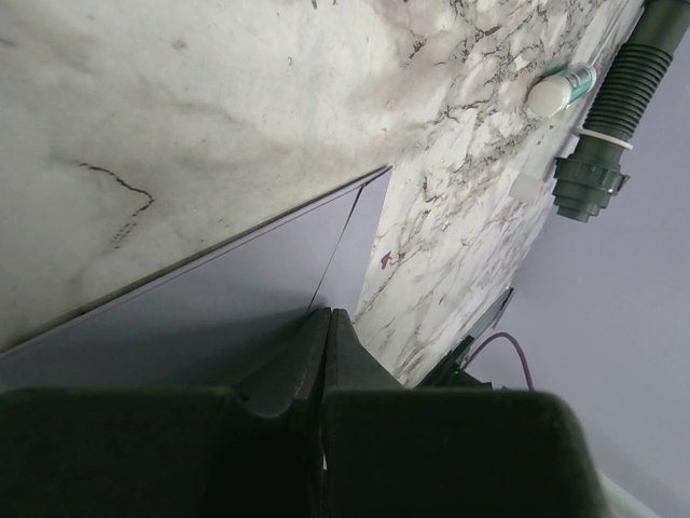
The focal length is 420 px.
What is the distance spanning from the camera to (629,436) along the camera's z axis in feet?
2.400

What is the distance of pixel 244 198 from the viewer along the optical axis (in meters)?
0.090

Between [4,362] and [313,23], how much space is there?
79mm

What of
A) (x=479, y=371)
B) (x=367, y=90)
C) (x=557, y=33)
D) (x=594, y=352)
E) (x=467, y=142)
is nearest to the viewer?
(x=367, y=90)

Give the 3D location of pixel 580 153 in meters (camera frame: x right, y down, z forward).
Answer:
(0.227, -0.108, 0.410)

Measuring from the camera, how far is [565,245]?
0.708 meters

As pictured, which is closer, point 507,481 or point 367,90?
point 507,481

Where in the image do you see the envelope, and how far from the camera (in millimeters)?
(215,291), 97 millimeters

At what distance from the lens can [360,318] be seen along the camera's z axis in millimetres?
192

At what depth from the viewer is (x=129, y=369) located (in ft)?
0.287

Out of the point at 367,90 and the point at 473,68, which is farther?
the point at 473,68

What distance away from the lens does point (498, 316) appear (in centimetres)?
80.1

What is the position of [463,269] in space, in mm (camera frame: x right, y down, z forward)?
(89, 4, 327)

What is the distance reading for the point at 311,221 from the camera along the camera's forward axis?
11.4 cm

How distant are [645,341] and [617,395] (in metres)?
0.113

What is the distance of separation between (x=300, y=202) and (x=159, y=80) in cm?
5.0

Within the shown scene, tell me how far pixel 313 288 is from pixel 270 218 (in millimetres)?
39

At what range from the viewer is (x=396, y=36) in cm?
10.5
